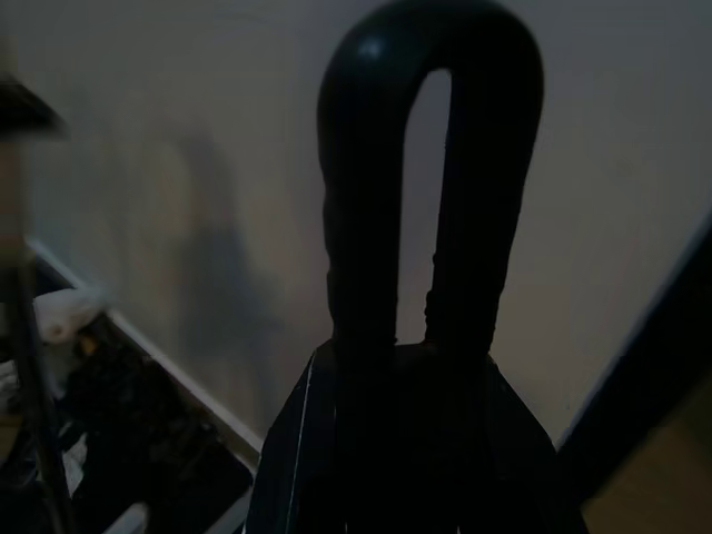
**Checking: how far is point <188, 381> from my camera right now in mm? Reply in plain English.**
Roughly 716 mm from the viewpoint.

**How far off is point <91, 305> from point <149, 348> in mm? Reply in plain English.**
It's about 181 mm.

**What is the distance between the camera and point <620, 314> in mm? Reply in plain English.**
255 mm, roughly.

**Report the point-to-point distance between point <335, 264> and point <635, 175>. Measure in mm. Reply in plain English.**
212 mm or so.

